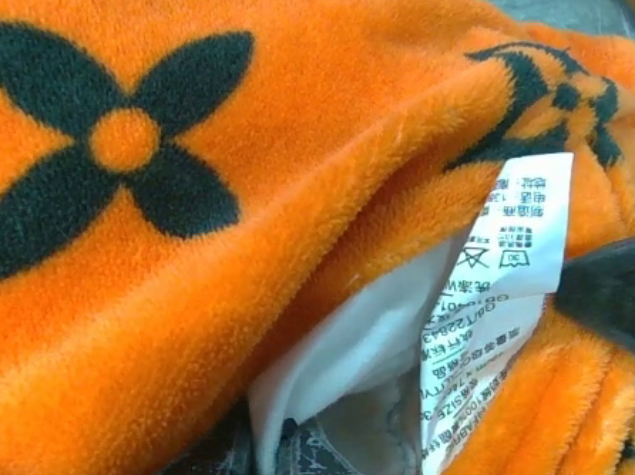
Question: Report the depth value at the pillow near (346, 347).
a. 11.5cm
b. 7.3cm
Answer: a

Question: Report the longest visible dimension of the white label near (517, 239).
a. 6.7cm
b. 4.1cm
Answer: a

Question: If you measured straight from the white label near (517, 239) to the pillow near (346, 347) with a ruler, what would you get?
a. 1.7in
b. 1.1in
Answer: a

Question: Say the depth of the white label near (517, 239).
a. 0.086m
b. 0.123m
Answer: b

